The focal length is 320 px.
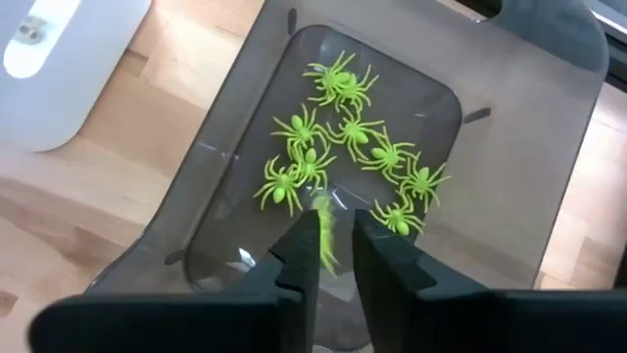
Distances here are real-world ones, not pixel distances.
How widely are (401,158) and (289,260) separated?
13.2 cm

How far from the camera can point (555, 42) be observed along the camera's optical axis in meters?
0.15

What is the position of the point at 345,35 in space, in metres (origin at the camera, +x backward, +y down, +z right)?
(-0.193, -0.085, 0.021)

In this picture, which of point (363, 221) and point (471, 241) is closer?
point (363, 221)

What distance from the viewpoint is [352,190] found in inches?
7.22

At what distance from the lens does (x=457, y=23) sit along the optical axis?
204 mm

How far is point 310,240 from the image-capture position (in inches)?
3.19

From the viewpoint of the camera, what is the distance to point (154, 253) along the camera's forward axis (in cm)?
17.4

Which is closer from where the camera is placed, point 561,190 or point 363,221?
point 363,221

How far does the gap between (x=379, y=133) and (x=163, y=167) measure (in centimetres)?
12.6

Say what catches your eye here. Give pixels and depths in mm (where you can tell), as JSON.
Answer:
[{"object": "lime-green spider", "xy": [325, 232]}, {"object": "dark bin", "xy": [509, 127], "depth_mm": 197}, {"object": "spiders", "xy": [390, 156], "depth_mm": 185}]

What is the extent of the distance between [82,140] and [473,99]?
0.758 ft

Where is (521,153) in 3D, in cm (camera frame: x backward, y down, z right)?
(-19.7, -1.4, 13.1)

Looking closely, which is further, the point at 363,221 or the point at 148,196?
the point at 148,196

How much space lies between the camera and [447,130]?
19.6 cm

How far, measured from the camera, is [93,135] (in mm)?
176

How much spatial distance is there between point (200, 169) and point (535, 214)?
0.20 metres

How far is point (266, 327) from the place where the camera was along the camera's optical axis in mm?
34
